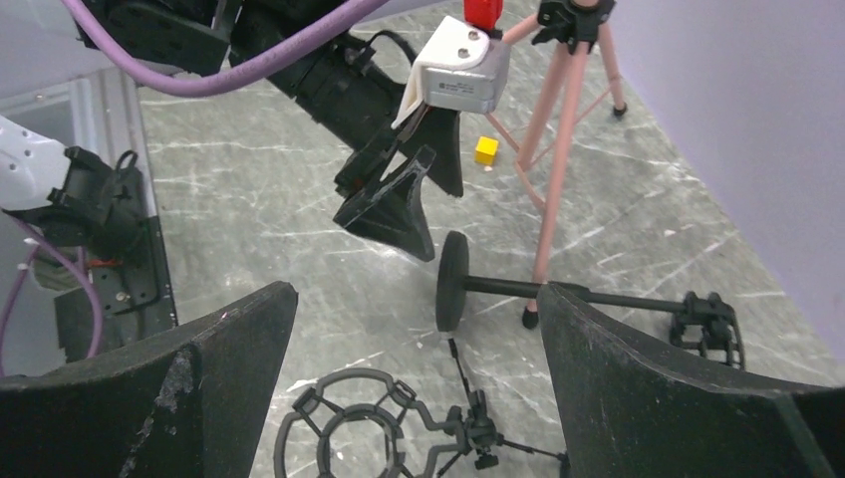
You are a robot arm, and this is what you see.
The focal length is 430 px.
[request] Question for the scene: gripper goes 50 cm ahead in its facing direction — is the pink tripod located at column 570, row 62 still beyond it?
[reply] no
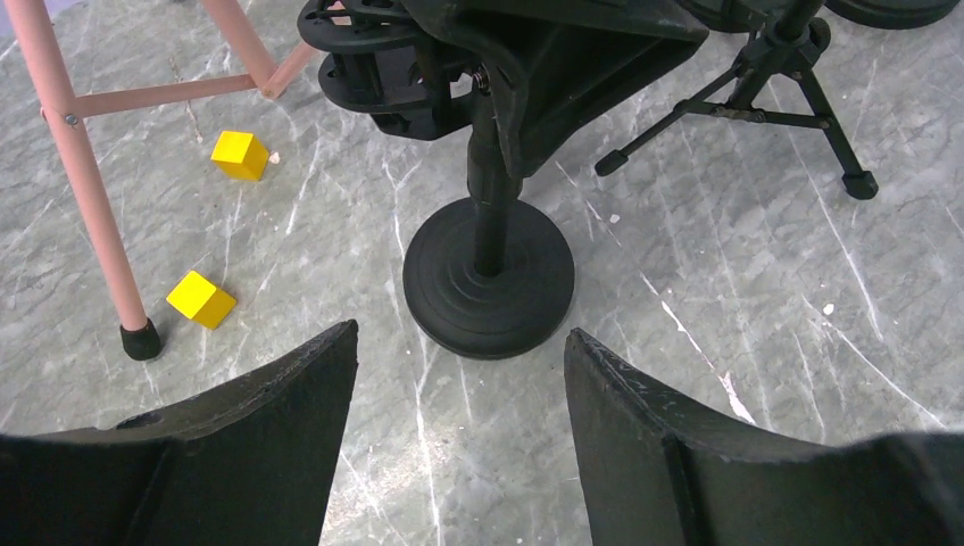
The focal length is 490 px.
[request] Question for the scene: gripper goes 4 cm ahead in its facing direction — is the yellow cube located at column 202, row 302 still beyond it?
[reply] yes
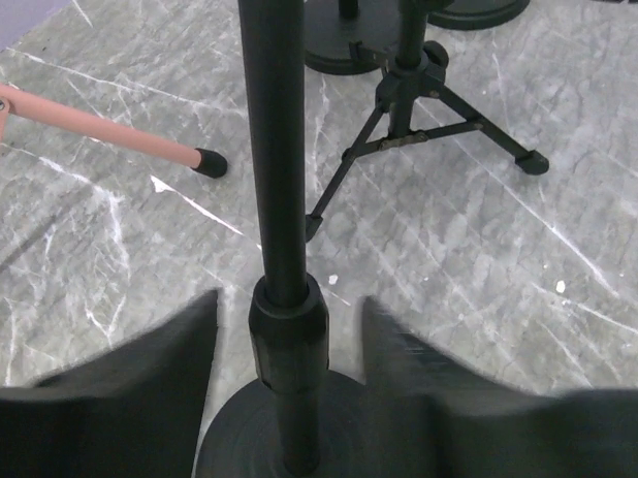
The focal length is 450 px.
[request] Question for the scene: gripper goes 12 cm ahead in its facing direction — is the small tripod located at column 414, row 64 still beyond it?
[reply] yes
